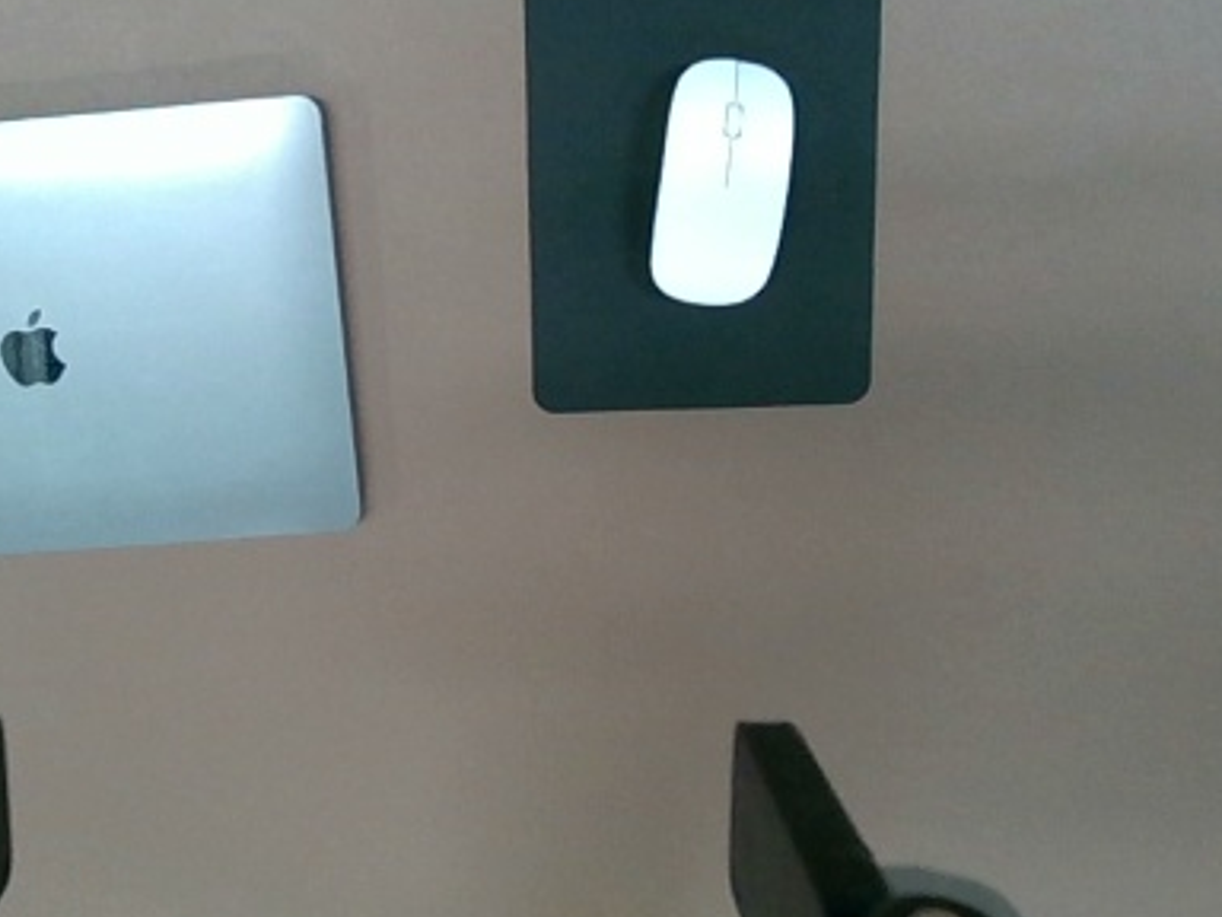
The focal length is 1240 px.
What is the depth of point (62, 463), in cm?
61.0
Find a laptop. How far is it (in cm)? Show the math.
Position in the image: (14, 335)
Opposite edges: (4, 121), (41, 549)
Apparent size = sqrt((41 - 4)**2 + (549 - 121)**2) = 430 px
True size ~ 21.2 cm
Distance = focal length * true size / apparent size = 1240 * 21.2 / 430 = 61.1 cm
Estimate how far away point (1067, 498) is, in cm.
61.4
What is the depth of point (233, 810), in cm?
65.5
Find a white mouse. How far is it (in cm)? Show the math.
Position in the image: (723, 195)
Opposite edges: (709, 303), (739, 63)
Apparent size = sqrt((739 - 709)**2 + (303 - 63)**2) = 242 px
True size ~ 11.0 cm
Distance = focal length * true size / apparent size = 1240 * 11.0 / 242 = 56.4 cm
